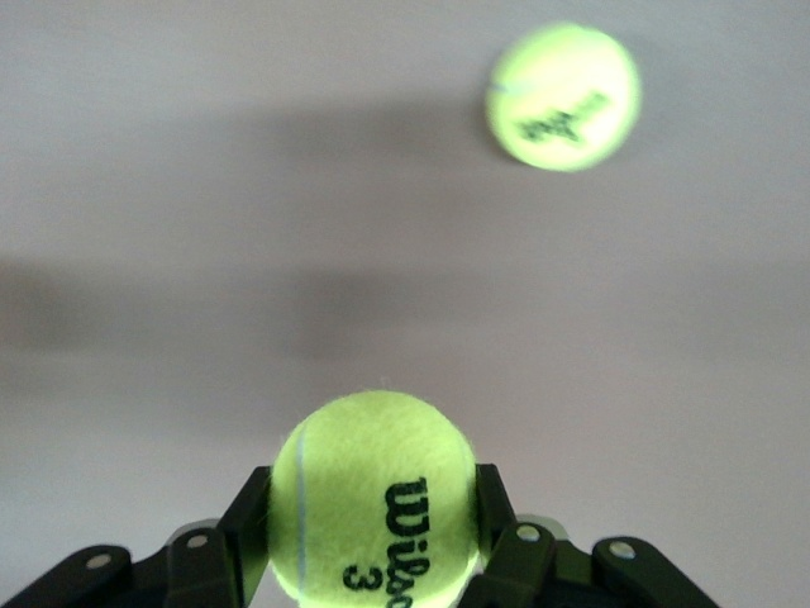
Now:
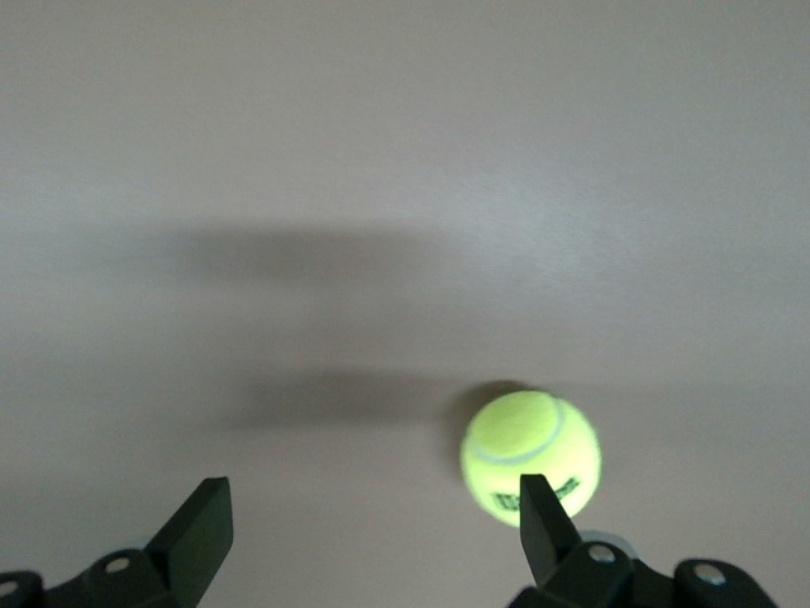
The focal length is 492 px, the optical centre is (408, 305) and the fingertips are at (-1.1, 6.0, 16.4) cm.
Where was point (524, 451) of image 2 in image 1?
[546, 68]
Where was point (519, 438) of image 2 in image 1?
[540, 57]
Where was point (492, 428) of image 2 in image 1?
[513, 61]
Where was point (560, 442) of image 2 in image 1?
[583, 51]
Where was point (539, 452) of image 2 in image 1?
[562, 68]
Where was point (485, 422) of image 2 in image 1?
[506, 59]
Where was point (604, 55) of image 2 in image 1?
out of view
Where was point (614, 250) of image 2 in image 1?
out of view
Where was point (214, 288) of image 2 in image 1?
out of view
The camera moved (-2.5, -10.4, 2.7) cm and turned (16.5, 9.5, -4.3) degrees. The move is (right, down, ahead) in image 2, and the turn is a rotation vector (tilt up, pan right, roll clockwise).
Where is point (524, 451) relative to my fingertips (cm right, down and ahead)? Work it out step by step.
In image 1: (546, 68)
Lens distortion: small
With the camera's turn undone = (546, 68) rotated by (-16.5, -9.5, 4.3) degrees = (463, 236)
Shift in y = 236 - 451 = -215 px
Pixels from centre = 236 - 305 = -69 px
Depth = (focal length * move down - pixels from centre * move ahead) / shift = (492 * (-10.4) - (-69) * 2.7) / (-215) = (-5116.8 - (-186.3)) / (-215) = -4930.5 / (-215) = 22.9 cm
Right of the camera = (x - centre x) * depth / focal length = (524 - 408) * 22.9 / 492 = 5.4 cm
Down from the camera = (y - centre y) * depth / focal length = (451 - 305) * 22.9 / 492 = 6.8 cm
From the fingertips = (right, down, depth) - fingertips = (5.4, 6.8, 22.9) - (-1.1, 6.0, 16.4) = (6.5, 0.8, 6.5) cm
Between the fingers? no
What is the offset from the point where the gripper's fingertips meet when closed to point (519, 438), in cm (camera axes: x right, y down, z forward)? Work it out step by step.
In image 1: (540, 57)
Lens distortion: small
With the camera's turn undone = (540, 57) rotated by (-16.5, -9.5, 4.3) degrees = (458, 227)
Shift in y = 227 - 438 = -211 px
Pixels from centre = 227 - 305 = -78 px
Depth = (focal length * move down - pixels from centre * move ahead) / shift = (492 * (-10.4) - (-78) * 2.7) / (-211) = (-5116.8 - (-210.6)) / (-211) = -4906.2 / (-211) = 23.3 cm
Right of the camera = (x - centre x) * depth / focal length = (519 - 408) * 23.3 / 492 = 5.3 cm
Down from the camera = (y - centre y) * depth / focal length = (438 - 305) * 23.3 / 492 = 6.3 cm
From the fingertips = (right, down, depth) - fingertips = (5.3, 6.3, 23.3) - (-1.1, 6.0, 16.4) = (6.4, 0.3, 6.9) cm
Between the fingers? no
